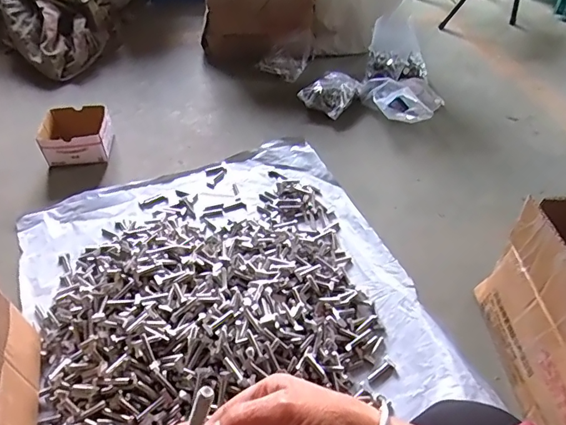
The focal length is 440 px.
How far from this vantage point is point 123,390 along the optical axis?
65.2cm

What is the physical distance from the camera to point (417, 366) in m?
0.764

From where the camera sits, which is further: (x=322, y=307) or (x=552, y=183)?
(x=552, y=183)

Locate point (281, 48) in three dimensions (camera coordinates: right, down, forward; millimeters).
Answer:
(-4, -532, 1439)

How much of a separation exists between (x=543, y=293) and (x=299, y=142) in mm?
680

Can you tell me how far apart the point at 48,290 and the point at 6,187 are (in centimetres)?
36.2

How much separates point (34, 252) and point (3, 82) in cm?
83.4

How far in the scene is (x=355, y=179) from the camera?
110.0 centimetres

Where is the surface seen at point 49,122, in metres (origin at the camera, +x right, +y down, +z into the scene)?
(-0.596, -0.230, 1.134)

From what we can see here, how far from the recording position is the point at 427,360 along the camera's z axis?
30.30 inches

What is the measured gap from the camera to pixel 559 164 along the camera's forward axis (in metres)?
1.109

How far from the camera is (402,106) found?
1.254m

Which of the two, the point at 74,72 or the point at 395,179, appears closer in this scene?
the point at 395,179

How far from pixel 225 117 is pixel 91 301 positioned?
0.718 metres

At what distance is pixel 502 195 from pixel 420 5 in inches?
43.86

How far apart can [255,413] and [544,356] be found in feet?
1.806

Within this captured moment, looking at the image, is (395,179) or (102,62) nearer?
(395,179)

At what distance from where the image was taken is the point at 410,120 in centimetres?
124.5

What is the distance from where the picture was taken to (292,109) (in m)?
1.319

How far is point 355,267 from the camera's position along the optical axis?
2.970 ft

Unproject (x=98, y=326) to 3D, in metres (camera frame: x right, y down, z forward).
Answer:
(-0.305, 0.187, 0.731)

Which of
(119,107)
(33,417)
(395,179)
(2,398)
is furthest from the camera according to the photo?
(119,107)

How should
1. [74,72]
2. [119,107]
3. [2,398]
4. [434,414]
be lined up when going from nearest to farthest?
[434,414]
[2,398]
[119,107]
[74,72]
